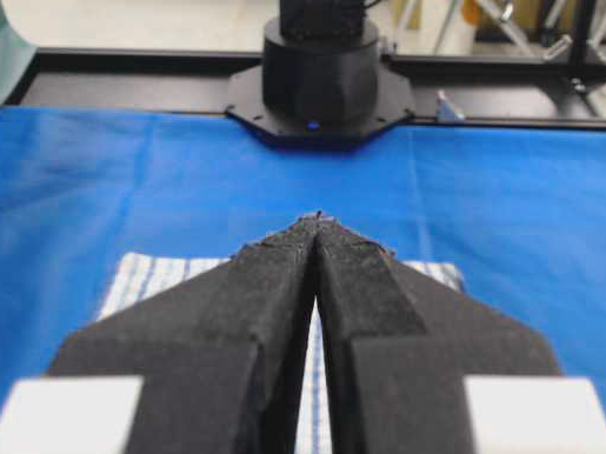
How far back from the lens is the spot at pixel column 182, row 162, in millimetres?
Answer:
Around 705 mm
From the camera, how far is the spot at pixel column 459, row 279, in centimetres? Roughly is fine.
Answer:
Around 57 cm
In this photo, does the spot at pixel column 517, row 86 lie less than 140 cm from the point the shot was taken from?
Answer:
Yes
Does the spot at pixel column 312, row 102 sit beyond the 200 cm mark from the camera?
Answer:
No
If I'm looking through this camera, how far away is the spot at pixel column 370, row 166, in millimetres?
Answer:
Around 702 mm
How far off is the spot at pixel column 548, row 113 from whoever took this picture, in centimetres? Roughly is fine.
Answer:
Around 81 cm
